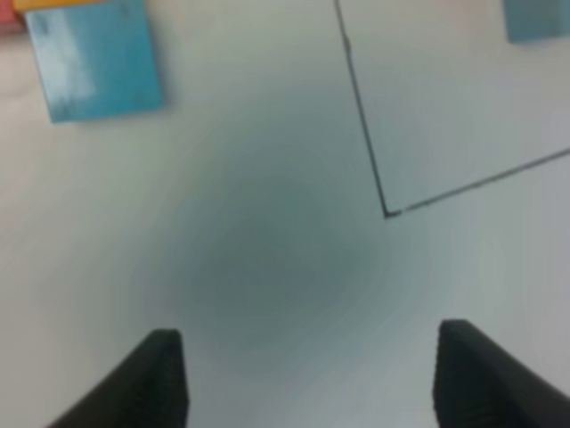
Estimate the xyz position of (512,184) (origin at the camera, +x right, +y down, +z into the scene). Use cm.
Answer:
(12.9, -1.8, 31.4)

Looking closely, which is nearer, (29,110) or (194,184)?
(29,110)

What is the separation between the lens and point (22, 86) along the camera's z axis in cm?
22.5

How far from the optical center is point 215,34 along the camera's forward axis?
0.242 metres

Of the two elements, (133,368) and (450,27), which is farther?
(450,27)

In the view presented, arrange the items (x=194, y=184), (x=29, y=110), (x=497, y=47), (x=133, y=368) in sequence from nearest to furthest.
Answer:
1. (x=133, y=368)
2. (x=29, y=110)
3. (x=194, y=184)
4. (x=497, y=47)

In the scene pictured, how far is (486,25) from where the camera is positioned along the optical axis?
0.281 m

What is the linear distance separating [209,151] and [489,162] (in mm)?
157

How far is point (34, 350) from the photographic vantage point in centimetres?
25.5

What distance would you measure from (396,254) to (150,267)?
0.438 ft

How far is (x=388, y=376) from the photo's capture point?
322mm

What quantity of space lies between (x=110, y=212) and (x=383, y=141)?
0.139 m

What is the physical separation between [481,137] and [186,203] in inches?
6.43

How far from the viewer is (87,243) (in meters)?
0.249

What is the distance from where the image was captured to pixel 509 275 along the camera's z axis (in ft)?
1.085

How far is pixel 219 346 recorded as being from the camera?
0.930 ft

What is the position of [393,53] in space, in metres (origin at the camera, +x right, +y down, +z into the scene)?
(0.052, -0.080, 0.270)
